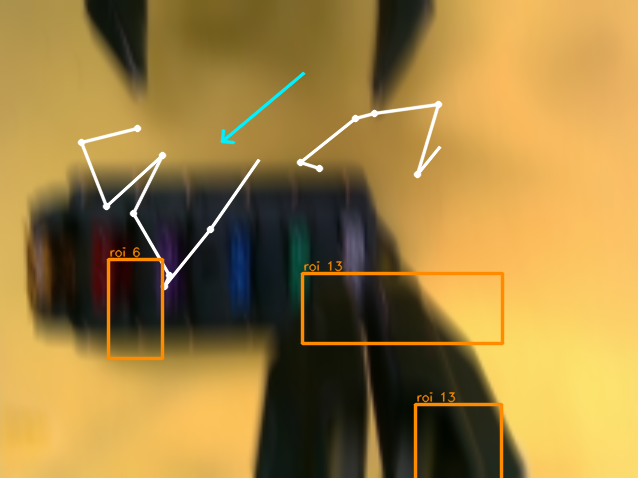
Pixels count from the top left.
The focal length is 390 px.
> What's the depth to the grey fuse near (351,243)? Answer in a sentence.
The distance from the camera to the grey fuse near (351,243) is 11.0 cm.
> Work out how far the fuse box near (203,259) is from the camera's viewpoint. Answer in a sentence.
Along the camera's viewing axis, the fuse box near (203,259) is 11.4 cm out.
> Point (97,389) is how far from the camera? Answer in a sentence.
From where the picture was taken, point (97,389) is about 13.5 cm away.
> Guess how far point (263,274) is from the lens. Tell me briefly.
The image puts point (263,274) at a depth of 11.3 cm.
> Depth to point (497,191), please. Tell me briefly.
The camera is separated from point (497,191) by 13.8 cm.
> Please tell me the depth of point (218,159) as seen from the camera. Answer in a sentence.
In this image, the depth of point (218,159) is roughly 13.7 cm.
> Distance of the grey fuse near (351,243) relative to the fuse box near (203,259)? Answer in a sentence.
The vector from the fuse box near (203,259) to the grey fuse near (351,243) has a length of 4.3 cm.
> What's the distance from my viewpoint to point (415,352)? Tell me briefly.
Point (415,352) has a depth from the camera of 6.4 cm.
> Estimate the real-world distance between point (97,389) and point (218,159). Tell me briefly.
As the crow flies, point (97,389) to point (218,159) is 9.0 cm.
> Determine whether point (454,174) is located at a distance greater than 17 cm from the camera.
No.
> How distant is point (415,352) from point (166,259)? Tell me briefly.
From point (166,259) to point (415,352) it is 7.3 cm.
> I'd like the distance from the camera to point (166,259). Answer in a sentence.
From the look of it, point (166,259) is 10.7 cm from the camera.
